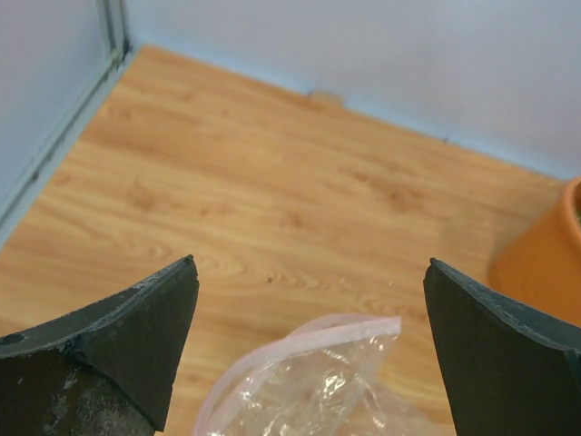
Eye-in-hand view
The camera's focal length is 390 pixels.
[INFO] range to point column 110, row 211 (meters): 0.460
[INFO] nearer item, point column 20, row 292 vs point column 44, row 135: point column 20, row 292
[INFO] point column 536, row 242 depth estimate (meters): 0.425
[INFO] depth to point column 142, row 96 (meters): 0.564
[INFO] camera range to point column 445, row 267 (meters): 0.133
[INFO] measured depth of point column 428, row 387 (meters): 0.426
